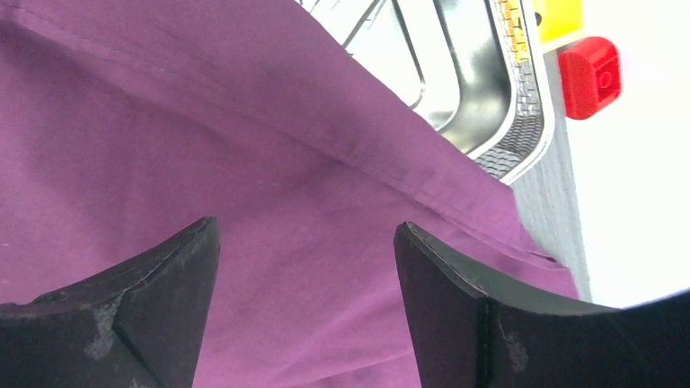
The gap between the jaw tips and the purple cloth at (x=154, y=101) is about 3.3 inches.
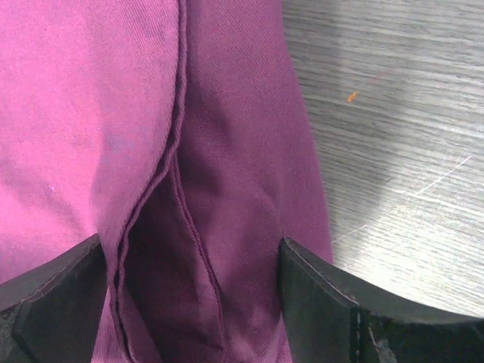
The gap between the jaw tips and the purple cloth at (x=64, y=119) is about 3.1 inches.
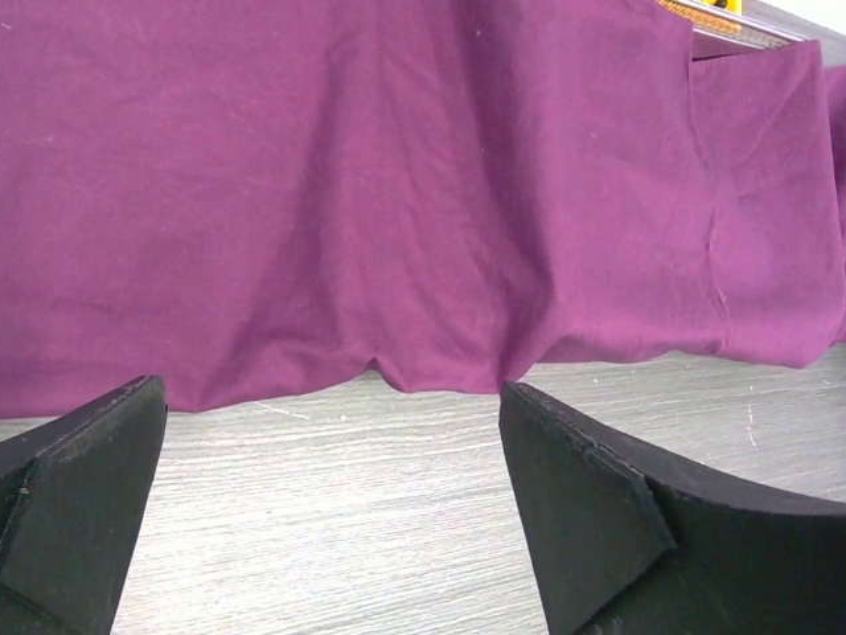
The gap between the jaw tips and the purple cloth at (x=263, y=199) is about 8.9 inches.
